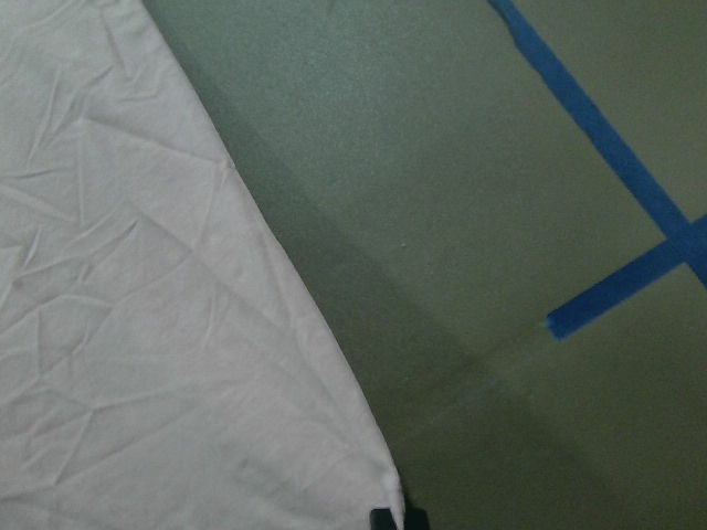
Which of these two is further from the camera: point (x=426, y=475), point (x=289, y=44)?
It would be point (x=289, y=44).

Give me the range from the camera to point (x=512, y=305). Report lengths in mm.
It's 187 millimeters away.

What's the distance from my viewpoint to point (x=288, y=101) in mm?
Around 215 millimeters.

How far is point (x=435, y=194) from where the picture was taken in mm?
Point (x=435, y=194) sits about 199 millimeters away.

